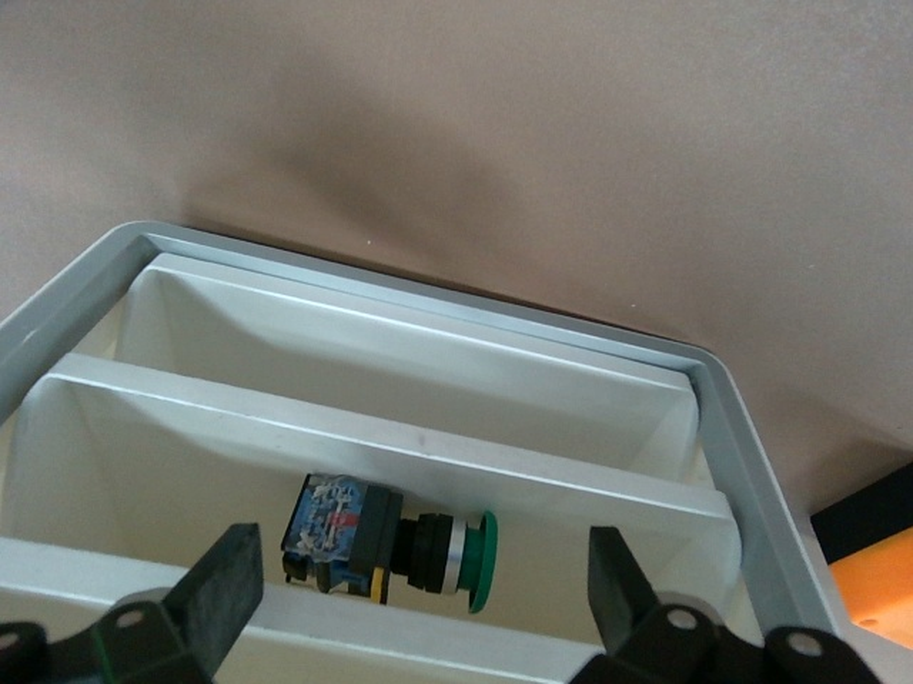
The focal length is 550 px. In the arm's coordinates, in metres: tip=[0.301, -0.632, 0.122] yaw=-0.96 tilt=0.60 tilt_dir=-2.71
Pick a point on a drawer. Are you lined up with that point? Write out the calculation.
Drawer: pixel (427, 442)
Spot straight below the gripper: (426, 556)
Offset right in the picture ≈ -0.007 m
Offset up in the picture ≈ 0.000 m
Picture right, in the arm's axes = (cos(yaw), sin(yaw)) = (cos(-0.96), sin(-0.96)) = (0.574, -0.819)
Picture up, in the arm's axes = (-sin(yaw), cos(yaw)) = (0.819, 0.574)
Move = offset right × picture right + offset up × picture up = -0.007 × (0.574, -0.819) + 0.000 × (0.819, 0.574) = (-0.004, 0.006) m
New position = tip + move = (0.301, -0.632) + (-0.004, 0.006) = (0.297, -0.626) m
Length of the move = √((-0.004)² + 0.006²) = 0.007 m
Lined up (within 0.02 m)? 0.007 < 0.02, so yes
